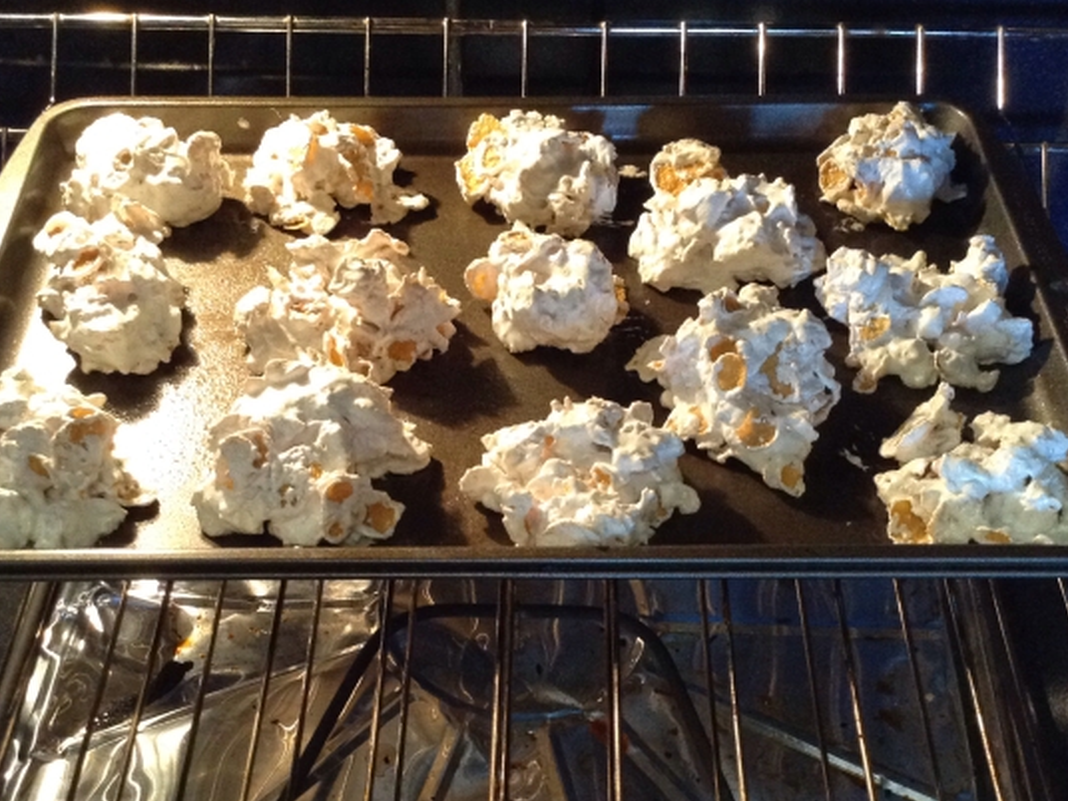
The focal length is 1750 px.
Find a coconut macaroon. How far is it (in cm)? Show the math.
Position in the image: (582, 477)
Edge pixels: (461, 481), (680, 473)
Apparent size = √((680 − 461)² + (481 − 473)²) = 219 px
True size ≈ 7.5 cm
Depth = focal length × true size / apparent size = 1750 × 7.5 / 219 = 59.9 cm
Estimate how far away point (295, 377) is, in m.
0.615
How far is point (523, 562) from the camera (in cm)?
56.1
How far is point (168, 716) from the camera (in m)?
0.660
